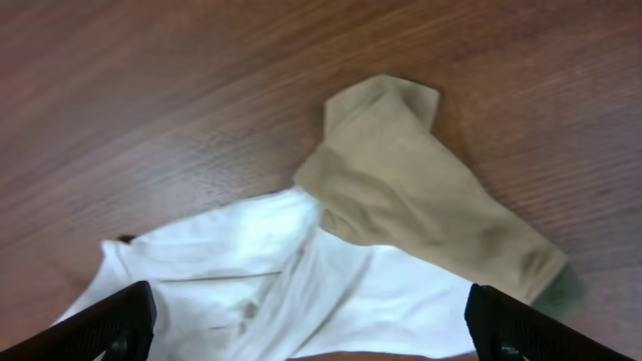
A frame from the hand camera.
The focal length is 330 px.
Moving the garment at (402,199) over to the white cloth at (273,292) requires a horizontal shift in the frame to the left.
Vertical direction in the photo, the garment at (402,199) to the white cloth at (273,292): down.
